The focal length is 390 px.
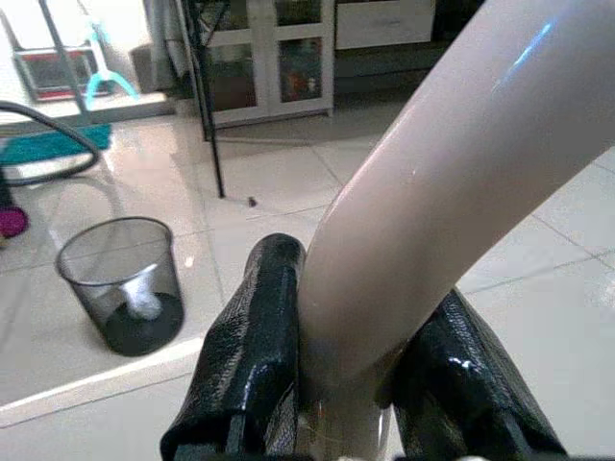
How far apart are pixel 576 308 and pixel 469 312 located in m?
1.04

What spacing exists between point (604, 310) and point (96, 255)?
3.830ft

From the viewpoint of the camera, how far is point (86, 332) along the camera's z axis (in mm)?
911

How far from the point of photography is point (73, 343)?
0.89 meters

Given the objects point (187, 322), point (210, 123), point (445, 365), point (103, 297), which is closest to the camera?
point (445, 365)

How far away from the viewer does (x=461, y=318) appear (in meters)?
0.06

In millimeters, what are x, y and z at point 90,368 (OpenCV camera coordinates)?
(-462, 306, 837)

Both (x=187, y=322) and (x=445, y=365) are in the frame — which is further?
(x=187, y=322)

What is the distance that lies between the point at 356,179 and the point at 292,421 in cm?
3.6

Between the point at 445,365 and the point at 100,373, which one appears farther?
the point at 100,373

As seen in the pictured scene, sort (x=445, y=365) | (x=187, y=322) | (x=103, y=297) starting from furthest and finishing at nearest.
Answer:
(x=187, y=322), (x=103, y=297), (x=445, y=365)

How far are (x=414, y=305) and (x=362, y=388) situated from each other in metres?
0.02

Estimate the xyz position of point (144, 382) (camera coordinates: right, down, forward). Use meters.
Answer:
(-0.334, 0.324, 0.806)

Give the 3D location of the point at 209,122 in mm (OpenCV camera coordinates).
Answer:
(-306, -328, 1231)

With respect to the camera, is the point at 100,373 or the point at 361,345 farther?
the point at 100,373

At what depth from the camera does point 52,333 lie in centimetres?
91.4

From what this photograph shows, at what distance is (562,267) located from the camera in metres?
1.01

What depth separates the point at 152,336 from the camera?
0.84m

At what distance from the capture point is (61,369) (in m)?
0.84

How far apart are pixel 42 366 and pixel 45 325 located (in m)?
0.12

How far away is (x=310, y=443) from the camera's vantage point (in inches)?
3.02

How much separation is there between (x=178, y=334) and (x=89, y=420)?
228 mm

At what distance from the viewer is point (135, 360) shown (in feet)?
2.78
